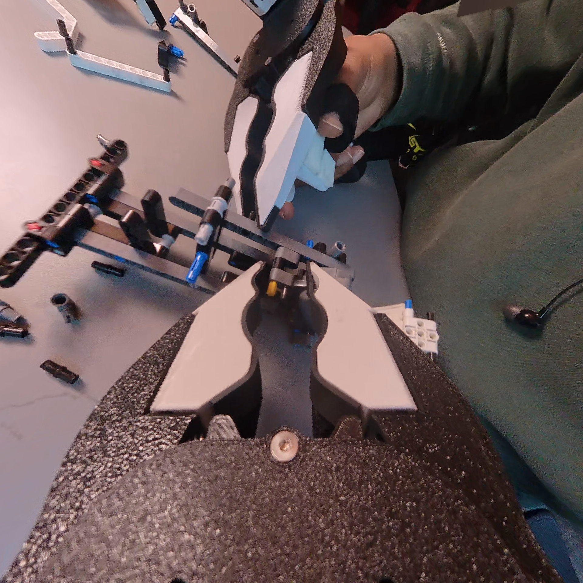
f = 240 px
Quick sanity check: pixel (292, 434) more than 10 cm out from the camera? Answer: No.
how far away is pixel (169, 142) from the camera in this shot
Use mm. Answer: Maybe 202 mm.
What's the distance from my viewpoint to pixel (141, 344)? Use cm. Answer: The depth is 14.2 cm.
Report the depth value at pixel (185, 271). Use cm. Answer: Close to 13.2 cm.
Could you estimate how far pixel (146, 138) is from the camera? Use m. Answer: It's 0.195 m away.
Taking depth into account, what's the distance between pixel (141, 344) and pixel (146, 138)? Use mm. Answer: Around 164 mm, point to point.
